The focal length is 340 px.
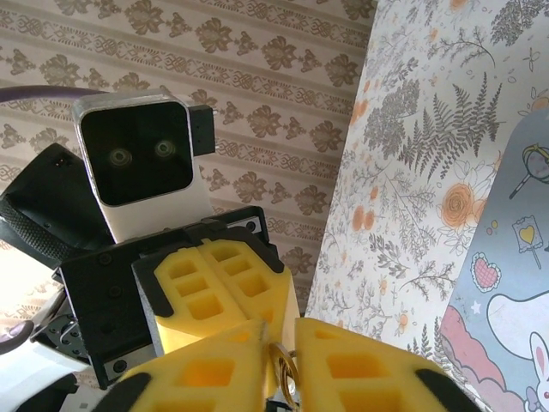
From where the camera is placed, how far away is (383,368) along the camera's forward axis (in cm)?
6.4

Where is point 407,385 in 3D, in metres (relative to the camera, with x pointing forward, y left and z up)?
(0.058, -0.023, -0.032)

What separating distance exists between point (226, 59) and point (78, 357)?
0.594 m

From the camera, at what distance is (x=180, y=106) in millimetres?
140

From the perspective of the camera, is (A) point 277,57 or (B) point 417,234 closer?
(B) point 417,234

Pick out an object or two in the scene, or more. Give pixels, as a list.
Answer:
- brassy ring (284, 371)

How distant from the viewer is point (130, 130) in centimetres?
13.3

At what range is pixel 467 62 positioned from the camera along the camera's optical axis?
1.053 feet

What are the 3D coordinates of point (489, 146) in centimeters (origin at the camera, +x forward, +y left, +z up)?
(27.3, -17.5, 4.9)

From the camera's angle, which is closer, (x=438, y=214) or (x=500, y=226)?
(x=500, y=226)

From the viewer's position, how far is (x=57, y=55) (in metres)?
0.637

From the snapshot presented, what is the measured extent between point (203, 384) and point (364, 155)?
0.500 metres

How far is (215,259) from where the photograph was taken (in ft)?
0.432

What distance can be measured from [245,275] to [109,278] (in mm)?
63

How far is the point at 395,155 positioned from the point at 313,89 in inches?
13.34

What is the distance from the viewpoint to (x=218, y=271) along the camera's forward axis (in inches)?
4.92

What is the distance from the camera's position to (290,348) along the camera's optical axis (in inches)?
4.10

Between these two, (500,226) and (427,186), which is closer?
(500,226)
